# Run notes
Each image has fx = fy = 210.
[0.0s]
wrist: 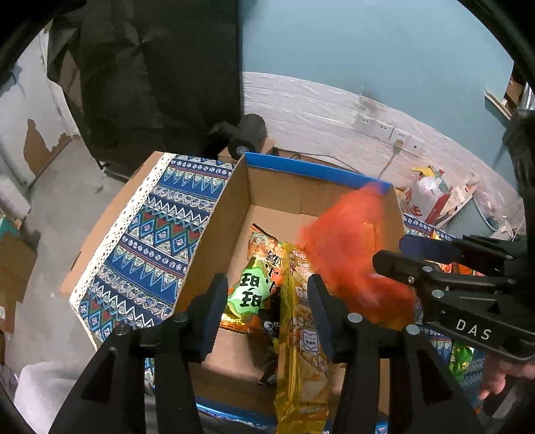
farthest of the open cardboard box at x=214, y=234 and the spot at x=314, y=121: the spot at x=314, y=121
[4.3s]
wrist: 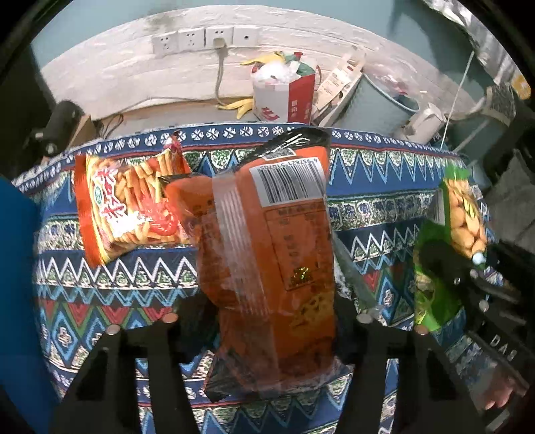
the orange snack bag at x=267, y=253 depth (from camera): 75 millimeters
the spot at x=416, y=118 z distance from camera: 644 millimeters
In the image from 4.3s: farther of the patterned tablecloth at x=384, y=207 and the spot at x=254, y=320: the patterned tablecloth at x=384, y=207
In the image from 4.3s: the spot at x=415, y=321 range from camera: 111 millimeters
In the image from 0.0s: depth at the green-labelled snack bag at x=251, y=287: 220 millimeters
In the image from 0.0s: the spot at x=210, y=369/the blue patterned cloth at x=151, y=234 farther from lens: the blue patterned cloth at x=151, y=234
